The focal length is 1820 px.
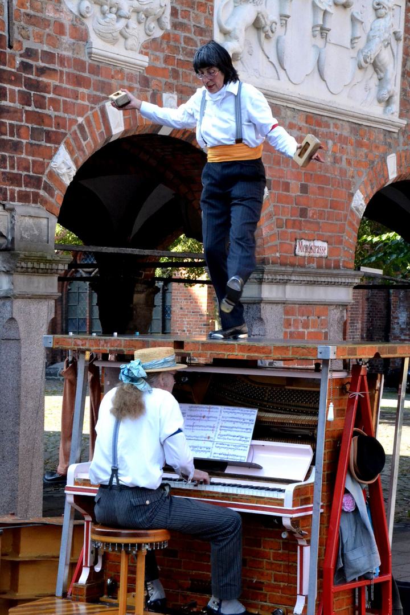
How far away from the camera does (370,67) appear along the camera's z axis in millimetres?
19656

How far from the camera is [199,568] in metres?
10.4

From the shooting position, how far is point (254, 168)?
10281mm

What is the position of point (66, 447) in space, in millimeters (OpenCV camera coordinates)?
(-935, 947, 12359)

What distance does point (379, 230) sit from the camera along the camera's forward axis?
112 ft

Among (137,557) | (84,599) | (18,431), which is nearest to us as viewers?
(137,557)

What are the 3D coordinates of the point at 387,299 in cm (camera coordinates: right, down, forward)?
(486, -22, 4862)

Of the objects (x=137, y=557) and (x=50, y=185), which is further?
(x=50, y=185)

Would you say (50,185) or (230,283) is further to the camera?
(50,185)

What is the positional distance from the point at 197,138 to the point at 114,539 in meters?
2.82

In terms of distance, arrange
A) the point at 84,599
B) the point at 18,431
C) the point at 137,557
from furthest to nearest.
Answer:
1. the point at 18,431
2. the point at 84,599
3. the point at 137,557

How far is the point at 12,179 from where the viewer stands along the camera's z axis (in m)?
13.7

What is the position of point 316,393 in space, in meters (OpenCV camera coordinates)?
(0.64, 0.49, 10.48)

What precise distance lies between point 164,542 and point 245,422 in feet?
5.28

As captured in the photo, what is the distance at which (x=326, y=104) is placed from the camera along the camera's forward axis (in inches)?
733

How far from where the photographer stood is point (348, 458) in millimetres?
9164

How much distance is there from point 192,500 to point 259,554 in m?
0.82

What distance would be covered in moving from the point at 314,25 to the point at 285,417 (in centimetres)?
854

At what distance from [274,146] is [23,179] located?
407cm

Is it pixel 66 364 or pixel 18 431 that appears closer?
pixel 66 364

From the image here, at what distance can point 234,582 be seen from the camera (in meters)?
9.10

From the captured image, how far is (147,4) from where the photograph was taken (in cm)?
1527

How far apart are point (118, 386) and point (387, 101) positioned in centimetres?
1173
